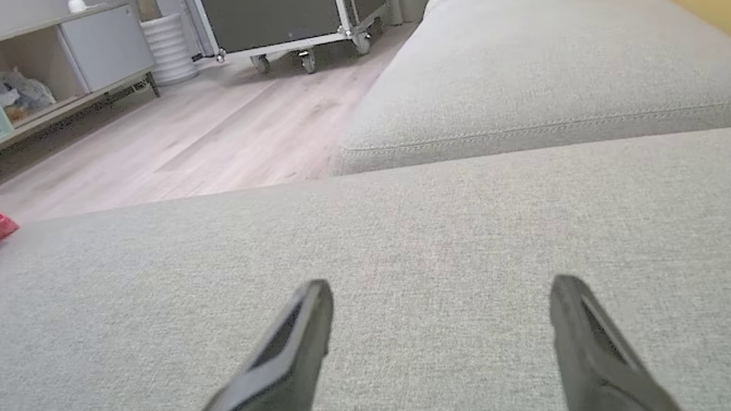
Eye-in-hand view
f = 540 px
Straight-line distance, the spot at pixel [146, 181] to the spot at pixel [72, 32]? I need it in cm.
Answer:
Around 117.8 centimeters, point to point.
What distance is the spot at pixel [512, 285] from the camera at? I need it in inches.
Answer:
Somewhere near 10.2 inches.
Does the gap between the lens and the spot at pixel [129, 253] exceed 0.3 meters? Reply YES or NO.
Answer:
YES.
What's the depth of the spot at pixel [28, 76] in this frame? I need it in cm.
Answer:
About 268.9 centimeters.
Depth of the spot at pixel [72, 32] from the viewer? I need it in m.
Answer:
The camera is 2.613 meters from the spot at pixel [72, 32].
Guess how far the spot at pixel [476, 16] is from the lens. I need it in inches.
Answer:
Roughly 41.3 inches.
